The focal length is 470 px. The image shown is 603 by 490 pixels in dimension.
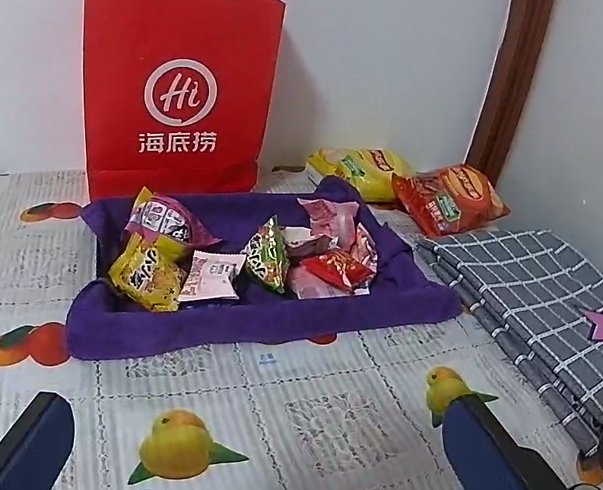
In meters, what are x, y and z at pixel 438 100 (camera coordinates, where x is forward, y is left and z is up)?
(0.792, -0.250, 0.261)

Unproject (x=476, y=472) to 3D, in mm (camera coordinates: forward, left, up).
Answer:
(92, -41, -51)

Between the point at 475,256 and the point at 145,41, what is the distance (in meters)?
0.469

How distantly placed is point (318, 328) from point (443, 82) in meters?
0.557

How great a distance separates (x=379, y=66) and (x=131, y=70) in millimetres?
408

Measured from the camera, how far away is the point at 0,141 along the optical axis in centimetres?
55.9

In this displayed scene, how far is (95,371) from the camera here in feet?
1.137

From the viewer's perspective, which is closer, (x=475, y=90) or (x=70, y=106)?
(x=70, y=106)

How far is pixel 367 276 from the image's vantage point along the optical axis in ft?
1.609

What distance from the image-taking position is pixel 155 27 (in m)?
0.452

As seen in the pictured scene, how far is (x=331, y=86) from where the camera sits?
0.706 m

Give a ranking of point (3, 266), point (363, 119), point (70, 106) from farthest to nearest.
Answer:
point (363, 119) → point (70, 106) → point (3, 266)

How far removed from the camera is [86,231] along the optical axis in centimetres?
50.8

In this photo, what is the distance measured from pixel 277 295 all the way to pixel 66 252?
23.9cm

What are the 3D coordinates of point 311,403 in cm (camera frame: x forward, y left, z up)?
(36.8, -0.9, -13.0)

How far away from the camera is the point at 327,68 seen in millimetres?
685

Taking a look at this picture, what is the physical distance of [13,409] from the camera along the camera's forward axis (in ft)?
0.969

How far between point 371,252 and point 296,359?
167 mm

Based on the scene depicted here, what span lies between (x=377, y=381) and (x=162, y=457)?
200 millimetres

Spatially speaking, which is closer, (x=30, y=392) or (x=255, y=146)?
(x=30, y=392)

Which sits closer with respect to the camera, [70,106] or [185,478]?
[185,478]

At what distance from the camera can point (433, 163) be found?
2.877 feet

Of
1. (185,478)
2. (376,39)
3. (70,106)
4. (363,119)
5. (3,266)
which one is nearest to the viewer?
(185,478)
